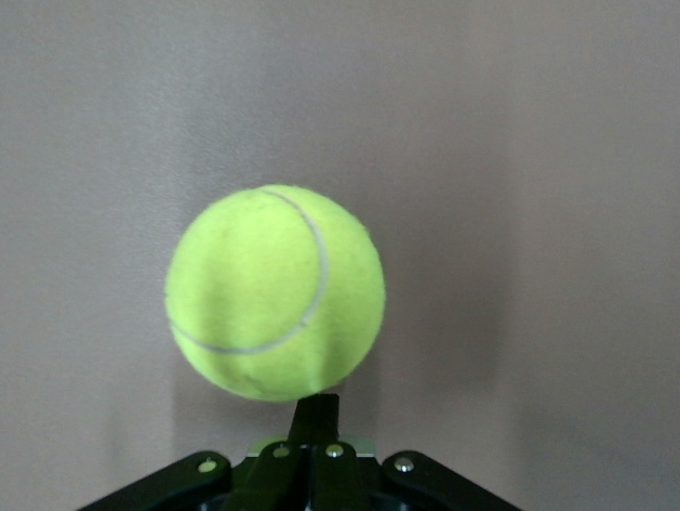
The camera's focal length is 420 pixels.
the ball located at (277, 295) observed depth:
10 centimetres.
pixel (48, 116) observed depth:
14 centimetres.
pixel (427, 93) observed depth:
16 centimetres.
pixel (183, 47) observed depth:
15 centimetres.
